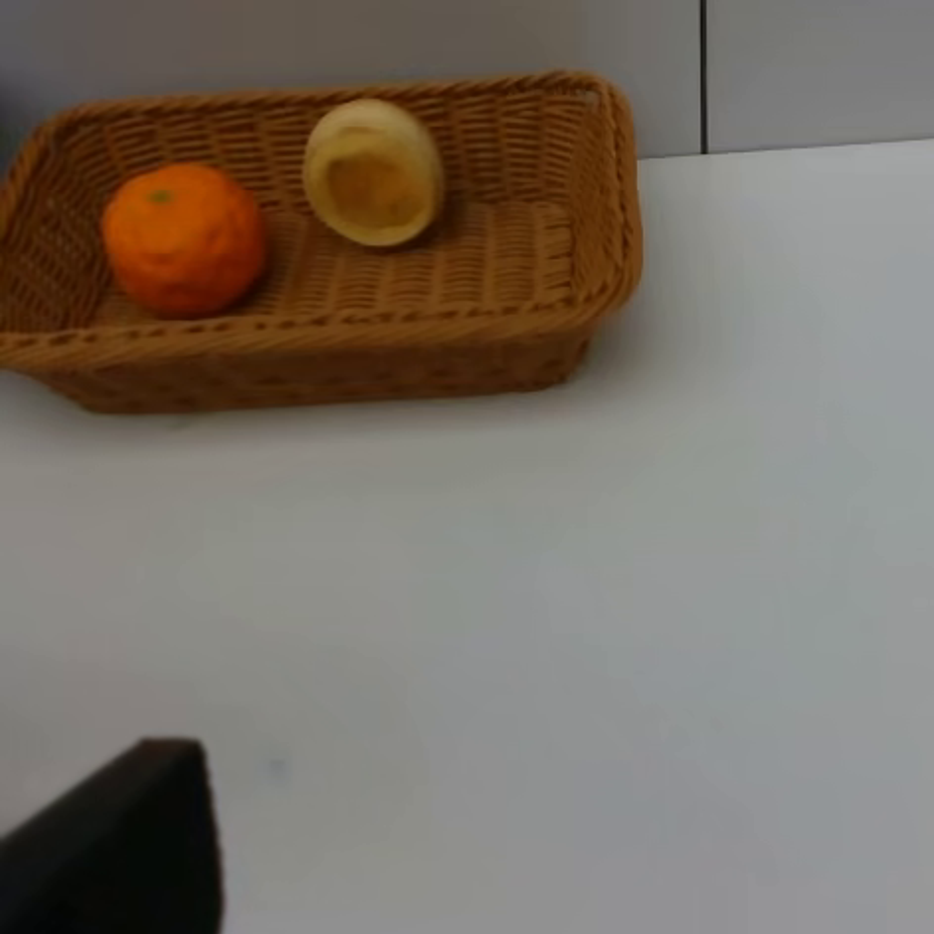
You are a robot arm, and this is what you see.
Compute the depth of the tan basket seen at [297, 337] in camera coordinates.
475 millimetres

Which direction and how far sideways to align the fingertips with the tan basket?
left 136 millimetres

